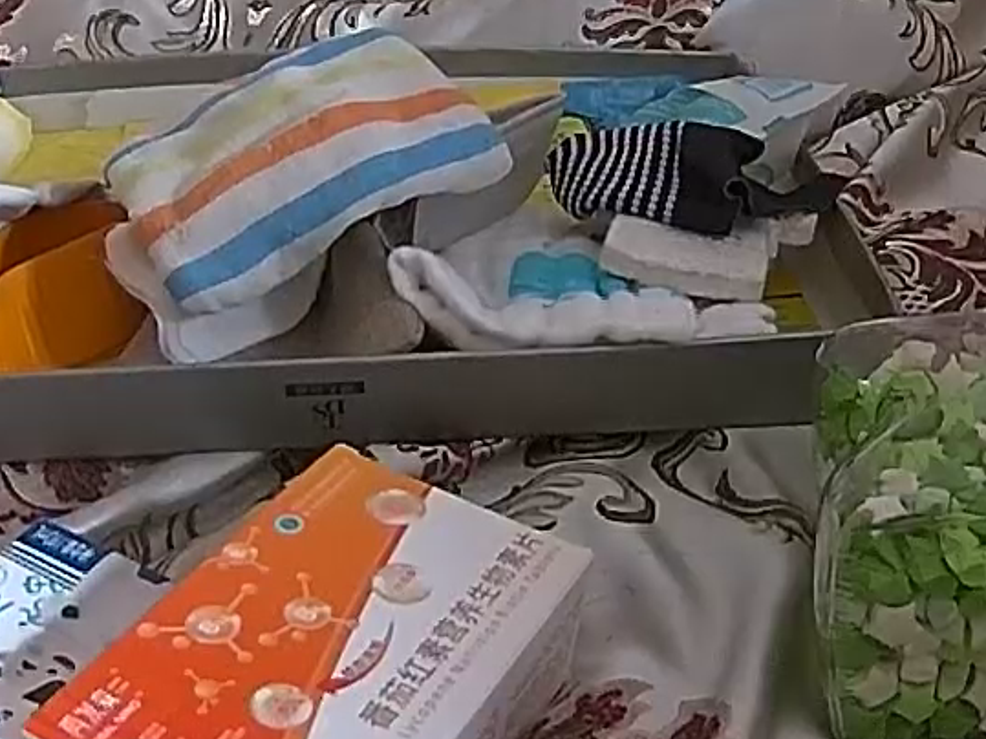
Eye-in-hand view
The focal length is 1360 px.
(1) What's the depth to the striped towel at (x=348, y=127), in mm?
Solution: Close to 412 mm.
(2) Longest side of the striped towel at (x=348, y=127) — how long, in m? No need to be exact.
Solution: That's around 0.12 m.
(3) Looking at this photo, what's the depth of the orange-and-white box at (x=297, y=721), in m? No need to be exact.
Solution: It's roughly 0.28 m from the lens.
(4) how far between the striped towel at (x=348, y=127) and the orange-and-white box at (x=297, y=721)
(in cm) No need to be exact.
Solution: Close to 21 cm.
